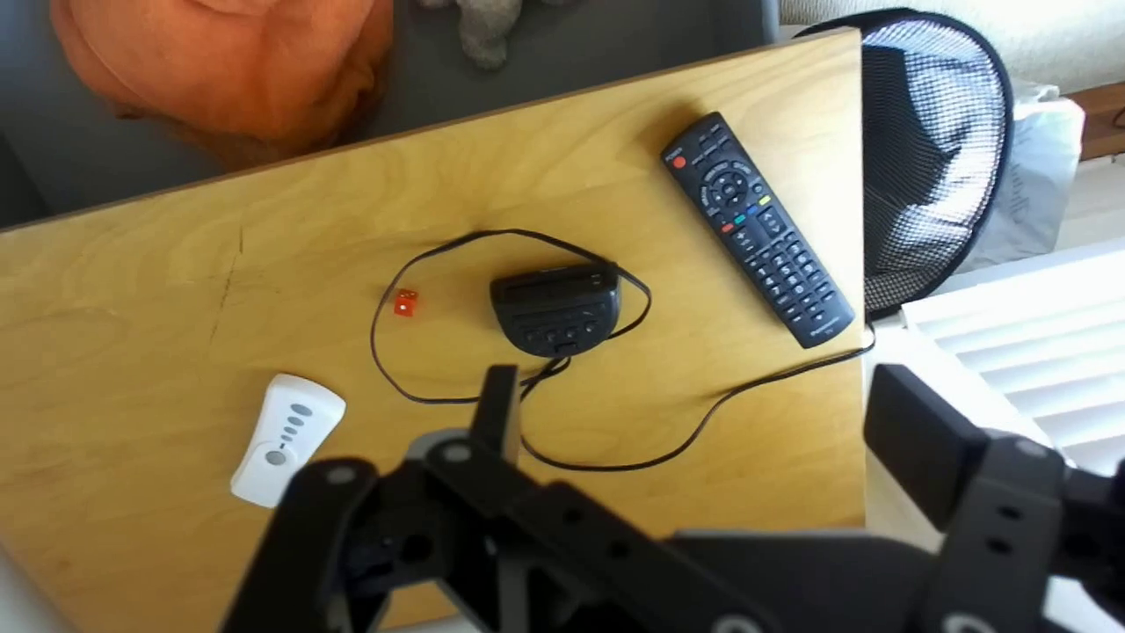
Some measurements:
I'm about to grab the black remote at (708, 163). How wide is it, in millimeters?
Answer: 51
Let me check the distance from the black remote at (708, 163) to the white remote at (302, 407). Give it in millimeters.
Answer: 383
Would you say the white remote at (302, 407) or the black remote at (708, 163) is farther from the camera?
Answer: white remote
